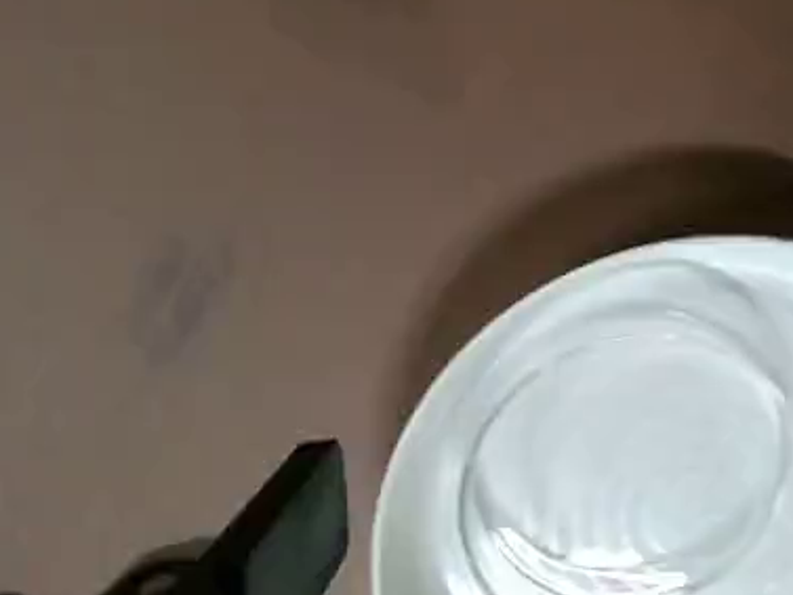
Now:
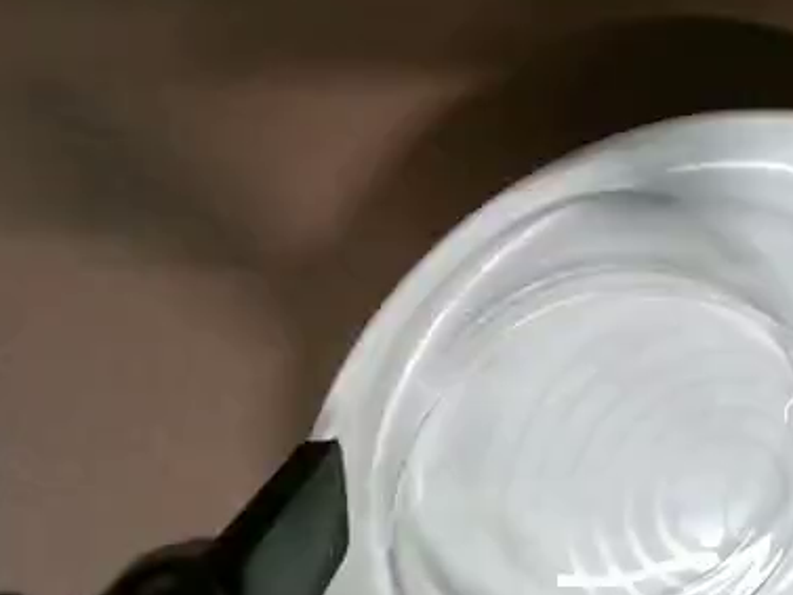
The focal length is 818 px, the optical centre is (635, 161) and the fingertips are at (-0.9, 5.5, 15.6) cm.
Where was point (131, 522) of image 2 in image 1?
[281, 407]
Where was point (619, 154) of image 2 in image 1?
[695, 247]
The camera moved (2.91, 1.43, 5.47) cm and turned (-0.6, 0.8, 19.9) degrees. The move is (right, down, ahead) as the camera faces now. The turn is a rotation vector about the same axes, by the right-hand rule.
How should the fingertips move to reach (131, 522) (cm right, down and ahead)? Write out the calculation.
Match in image 1: (281, 407)
Lens distortion: small
Corrected for the turn = (281, 407) rotated by (0.6, -0.8, -19.9) degrees = (373, 507)
Shift in x = 373 − 131 = 242 px
Pixels from centre = 373 − 635 = -262 px
Depth = (focal length × move right − pixels from centre × move ahead) ÷ shift = (818 × 2.91 − (-262) × 5.47) ÷ 242 = (2380.38 − (-1433.14)) ÷ 242 = 3813.52 ÷ 242 = 15.8 cm
Right of the camera = (x − centre x) × depth ÷ focal length = (131 − 635) × 15.8 ÷ 818 = -9.7 cm
Down from the camera = (y − centre y) × depth ÷ focal length = (522 − 161) × 15.8 ÷ 818 = 7.0 cm
From the fingertips = (right, down, depth) − fingertips = (-9.7, 7.0, 15.8) − (-0.9, 5.5, 15.6) = (-8.8, 1.5, 0.2) cm
Between the fingers? no
